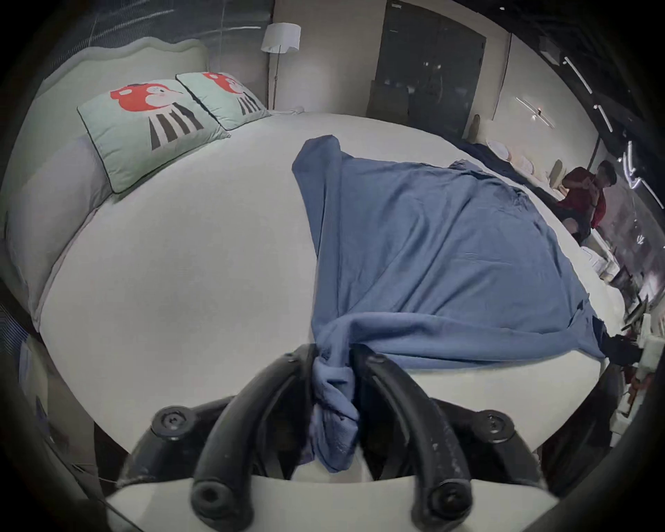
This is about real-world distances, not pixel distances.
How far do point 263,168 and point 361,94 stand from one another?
2.582 m

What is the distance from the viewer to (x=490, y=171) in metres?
0.569

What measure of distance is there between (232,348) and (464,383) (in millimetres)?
182

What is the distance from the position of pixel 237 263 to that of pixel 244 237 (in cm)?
3.5

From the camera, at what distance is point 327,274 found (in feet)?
0.550

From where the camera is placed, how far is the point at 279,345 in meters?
0.131

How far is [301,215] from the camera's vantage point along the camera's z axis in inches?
8.71

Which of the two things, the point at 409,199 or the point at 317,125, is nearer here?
the point at 409,199

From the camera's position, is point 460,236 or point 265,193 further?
point 265,193

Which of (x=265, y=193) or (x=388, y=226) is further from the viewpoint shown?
(x=265, y=193)

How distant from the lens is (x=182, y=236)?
185mm

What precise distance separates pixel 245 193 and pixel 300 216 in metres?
0.097

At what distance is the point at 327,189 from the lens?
0.246m

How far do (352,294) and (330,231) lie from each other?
7.1 cm

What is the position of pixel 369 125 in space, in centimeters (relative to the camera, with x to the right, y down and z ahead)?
(16.8, -64.0, 74.0)

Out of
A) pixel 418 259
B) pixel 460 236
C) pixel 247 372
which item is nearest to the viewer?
pixel 247 372

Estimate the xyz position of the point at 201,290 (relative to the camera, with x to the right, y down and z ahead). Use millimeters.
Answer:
(-116, 21, 149)

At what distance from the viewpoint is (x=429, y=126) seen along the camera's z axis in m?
2.120

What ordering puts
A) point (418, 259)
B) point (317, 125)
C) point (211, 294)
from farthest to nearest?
point (317, 125), point (418, 259), point (211, 294)

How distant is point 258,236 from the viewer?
19.5 cm

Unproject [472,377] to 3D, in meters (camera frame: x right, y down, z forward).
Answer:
(0.116, 0.092, 0.120)

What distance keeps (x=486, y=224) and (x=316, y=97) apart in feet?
8.782

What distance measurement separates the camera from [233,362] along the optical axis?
11.8 centimetres
